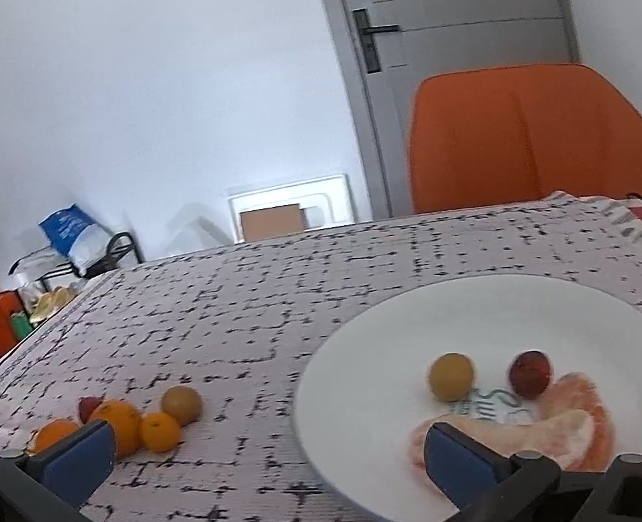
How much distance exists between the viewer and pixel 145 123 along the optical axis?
1.79 metres

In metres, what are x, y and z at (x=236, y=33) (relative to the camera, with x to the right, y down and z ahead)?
(-0.286, -0.842, 1.616)

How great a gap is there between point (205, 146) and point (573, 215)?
1.57m

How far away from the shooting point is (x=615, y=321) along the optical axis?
0.24m

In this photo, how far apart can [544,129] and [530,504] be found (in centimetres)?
82.7

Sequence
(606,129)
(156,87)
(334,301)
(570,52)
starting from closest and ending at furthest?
1. (334,301)
2. (606,129)
3. (570,52)
4. (156,87)

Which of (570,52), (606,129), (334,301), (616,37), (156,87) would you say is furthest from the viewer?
(156,87)

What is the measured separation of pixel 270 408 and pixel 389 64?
5.093 ft

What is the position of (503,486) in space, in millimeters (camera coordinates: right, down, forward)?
(34, 39, 75)

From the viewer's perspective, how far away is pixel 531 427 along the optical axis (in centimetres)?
19.3

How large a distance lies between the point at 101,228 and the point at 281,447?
1.95 meters

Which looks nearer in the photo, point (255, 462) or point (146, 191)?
point (255, 462)

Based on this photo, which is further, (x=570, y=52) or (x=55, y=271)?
(x=55, y=271)

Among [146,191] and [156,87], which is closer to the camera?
[156,87]

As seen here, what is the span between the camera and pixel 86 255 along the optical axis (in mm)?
1805

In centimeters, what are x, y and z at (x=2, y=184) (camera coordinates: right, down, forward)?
(-150.4, -41.0, 193.5)

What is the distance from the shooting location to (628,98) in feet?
3.92

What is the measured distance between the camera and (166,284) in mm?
537

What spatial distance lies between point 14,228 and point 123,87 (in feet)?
3.08

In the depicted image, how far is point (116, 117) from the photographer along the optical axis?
5.865 ft

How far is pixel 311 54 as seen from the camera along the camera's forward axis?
161.9 cm

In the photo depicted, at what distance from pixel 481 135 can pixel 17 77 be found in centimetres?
195.8

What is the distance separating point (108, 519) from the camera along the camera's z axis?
0.22 m
